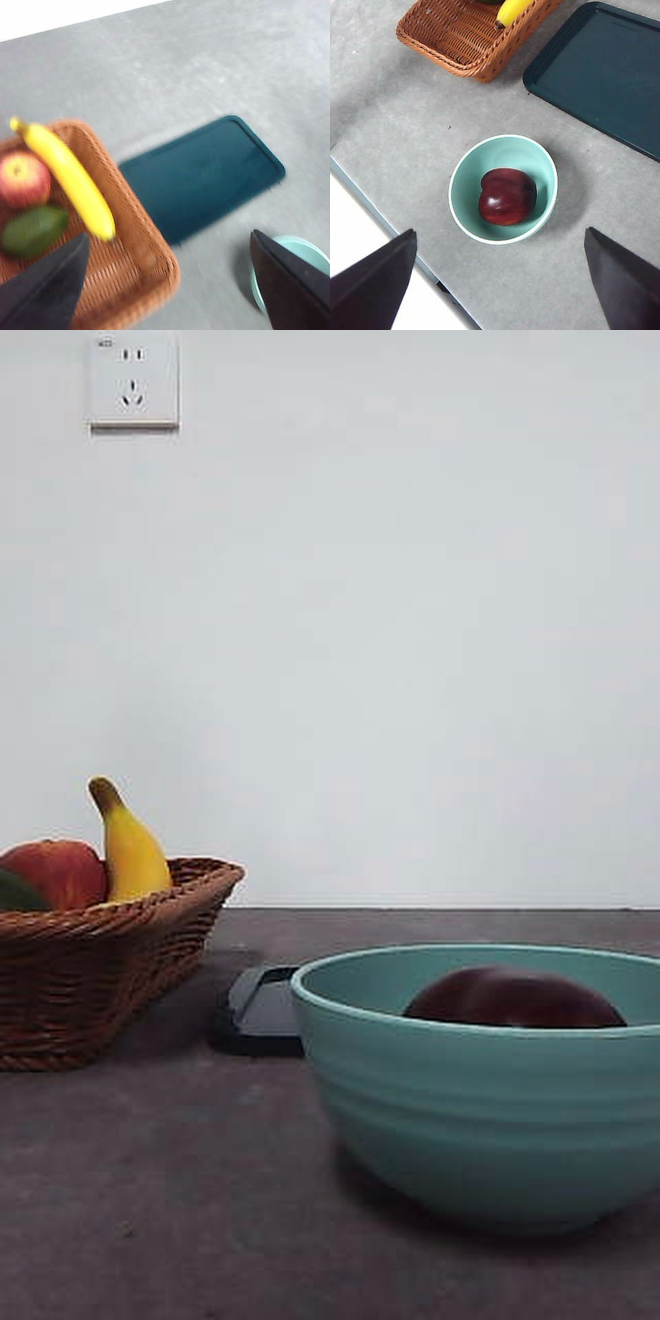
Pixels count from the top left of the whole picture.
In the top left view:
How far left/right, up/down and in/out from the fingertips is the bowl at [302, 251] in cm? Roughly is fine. 19 centimeters right; 21 centimeters down; 28 centimeters forward
